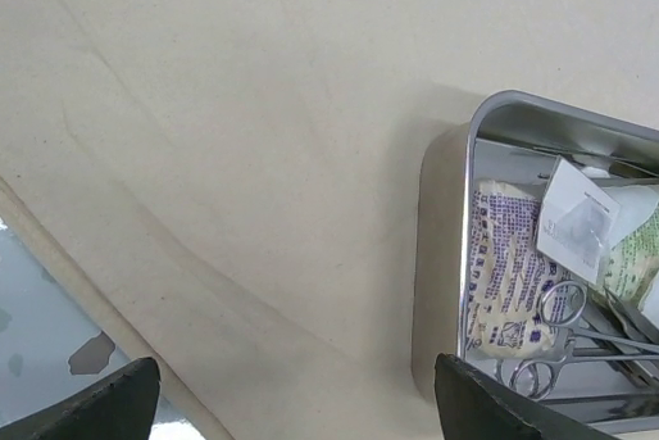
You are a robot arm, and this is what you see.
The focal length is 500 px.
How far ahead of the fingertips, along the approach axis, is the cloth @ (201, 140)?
10.3 cm
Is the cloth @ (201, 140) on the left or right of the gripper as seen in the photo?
left
